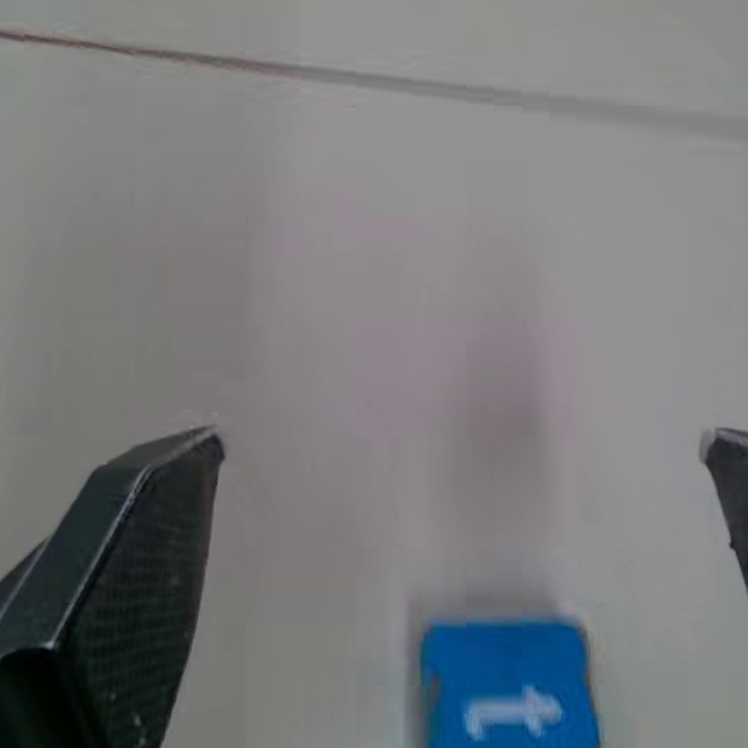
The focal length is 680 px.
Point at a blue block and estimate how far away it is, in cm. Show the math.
Location: (507, 693)
Edge pixels: (428, 719), (591, 709)
Size in pixels = sqrt((591 - 428)^2 + (719 - 709)^2) = 163 px
True size ≈ 3.0 cm
Distance from the camera = focal length * true size / size in pixels = 680 * 3.0 / 163 = 12.5 cm
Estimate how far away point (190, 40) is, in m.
0.161
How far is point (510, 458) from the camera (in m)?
0.142
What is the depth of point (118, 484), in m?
0.074
